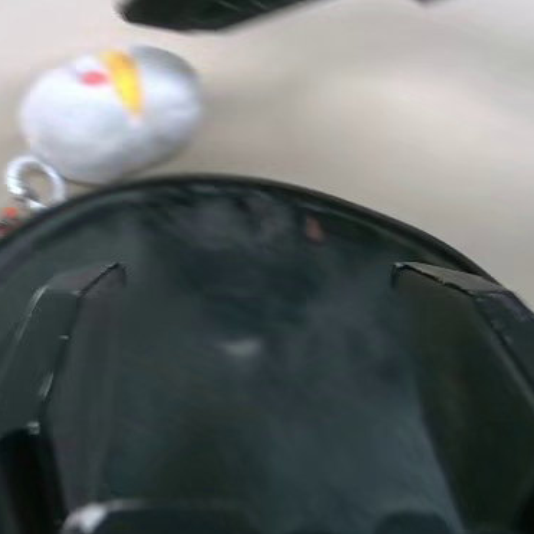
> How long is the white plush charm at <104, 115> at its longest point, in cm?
Around 6.4 centimetres
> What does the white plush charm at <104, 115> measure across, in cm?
Around 4.2 centimetres
